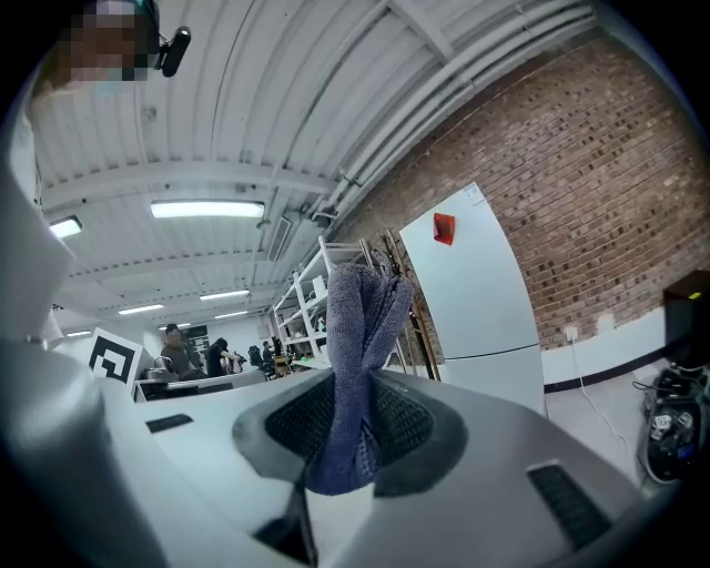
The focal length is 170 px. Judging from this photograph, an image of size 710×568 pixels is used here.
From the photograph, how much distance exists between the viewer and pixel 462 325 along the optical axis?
2.623ft

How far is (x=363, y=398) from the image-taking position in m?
0.098

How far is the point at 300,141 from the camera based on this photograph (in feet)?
4.469

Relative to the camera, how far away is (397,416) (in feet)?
0.249

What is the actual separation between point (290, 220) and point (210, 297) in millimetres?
2981

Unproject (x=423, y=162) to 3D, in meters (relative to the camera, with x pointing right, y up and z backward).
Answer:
(0.685, 1.243, -1.365)

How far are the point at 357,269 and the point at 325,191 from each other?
7.234ft

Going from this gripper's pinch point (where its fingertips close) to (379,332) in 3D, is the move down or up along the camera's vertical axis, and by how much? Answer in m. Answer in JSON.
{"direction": "up", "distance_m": 0.024}

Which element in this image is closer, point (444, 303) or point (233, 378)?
point (233, 378)

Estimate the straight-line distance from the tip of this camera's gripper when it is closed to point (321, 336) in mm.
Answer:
2015

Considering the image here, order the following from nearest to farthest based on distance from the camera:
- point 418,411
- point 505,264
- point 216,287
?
1. point 418,411
2. point 505,264
3. point 216,287

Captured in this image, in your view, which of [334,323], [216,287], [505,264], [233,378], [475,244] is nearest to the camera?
[334,323]

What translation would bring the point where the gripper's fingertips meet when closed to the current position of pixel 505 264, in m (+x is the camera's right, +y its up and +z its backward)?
(0.703, 0.163, -0.510)

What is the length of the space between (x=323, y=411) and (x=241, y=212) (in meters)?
2.069

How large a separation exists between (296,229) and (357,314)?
2.589m

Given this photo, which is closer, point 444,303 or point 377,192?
point 444,303

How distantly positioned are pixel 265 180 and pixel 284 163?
12.56 inches

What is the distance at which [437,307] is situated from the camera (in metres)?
0.901

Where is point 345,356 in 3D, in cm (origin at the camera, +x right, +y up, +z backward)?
(-0.5, -4.2, -9.8)

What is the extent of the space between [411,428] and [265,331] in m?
6.014

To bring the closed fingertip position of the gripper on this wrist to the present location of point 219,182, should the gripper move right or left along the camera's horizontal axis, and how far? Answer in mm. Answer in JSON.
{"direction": "left", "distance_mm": 1496}

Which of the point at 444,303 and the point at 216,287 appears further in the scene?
the point at 216,287

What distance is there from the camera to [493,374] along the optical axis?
672 millimetres

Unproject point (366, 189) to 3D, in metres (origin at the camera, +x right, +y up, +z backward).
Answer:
(0.165, 1.270, -1.967)

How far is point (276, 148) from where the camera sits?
133.7cm

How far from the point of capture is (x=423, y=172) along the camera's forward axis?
1.391 metres

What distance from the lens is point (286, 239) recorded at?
2.577 metres
